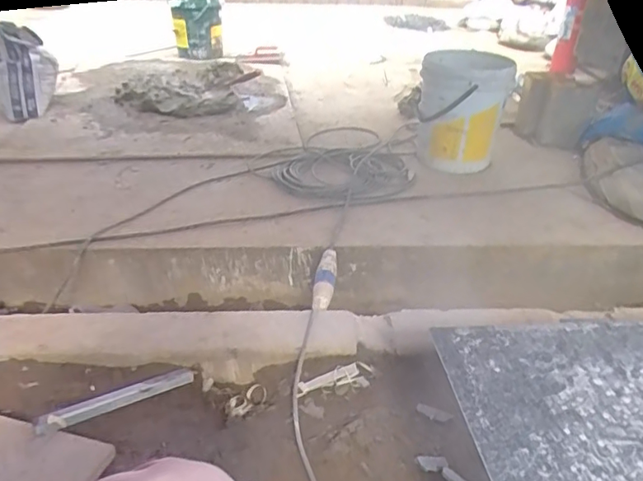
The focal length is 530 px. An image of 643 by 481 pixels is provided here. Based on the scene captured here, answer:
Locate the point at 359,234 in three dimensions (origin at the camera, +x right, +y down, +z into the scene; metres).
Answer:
(0.106, -0.017, 1.467)

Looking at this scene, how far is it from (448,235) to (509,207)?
309 millimetres

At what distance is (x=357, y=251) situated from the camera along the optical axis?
1.45m

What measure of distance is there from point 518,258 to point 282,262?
645mm

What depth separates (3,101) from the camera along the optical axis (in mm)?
2228

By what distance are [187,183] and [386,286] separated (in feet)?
2.64

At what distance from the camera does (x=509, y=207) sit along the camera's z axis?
1.64m

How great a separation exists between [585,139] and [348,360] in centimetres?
157.6

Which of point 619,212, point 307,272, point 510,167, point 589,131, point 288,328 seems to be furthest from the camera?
point 589,131

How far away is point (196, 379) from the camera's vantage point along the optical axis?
1.03 metres

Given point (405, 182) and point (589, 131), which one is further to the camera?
point (589, 131)

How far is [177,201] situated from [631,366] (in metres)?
1.24

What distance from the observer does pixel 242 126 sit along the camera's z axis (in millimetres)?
2322

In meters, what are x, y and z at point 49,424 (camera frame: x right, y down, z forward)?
(-0.448, 0.304, 0.873)

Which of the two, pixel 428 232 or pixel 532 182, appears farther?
pixel 532 182

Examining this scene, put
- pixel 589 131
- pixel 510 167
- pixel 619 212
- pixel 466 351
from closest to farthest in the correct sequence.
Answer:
pixel 466 351 < pixel 619 212 < pixel 510 167 < pixel 589 131

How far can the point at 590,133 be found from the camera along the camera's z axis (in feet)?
6.81

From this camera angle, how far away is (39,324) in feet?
3.54

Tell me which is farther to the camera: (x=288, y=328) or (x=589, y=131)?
(x=589, y=131)

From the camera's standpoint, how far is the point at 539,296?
1.52 meters

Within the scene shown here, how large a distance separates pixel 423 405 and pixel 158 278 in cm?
80.7

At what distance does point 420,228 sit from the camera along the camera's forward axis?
4.967ft

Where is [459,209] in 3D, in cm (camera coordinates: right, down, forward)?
(41.9, -9.4, 160.5)
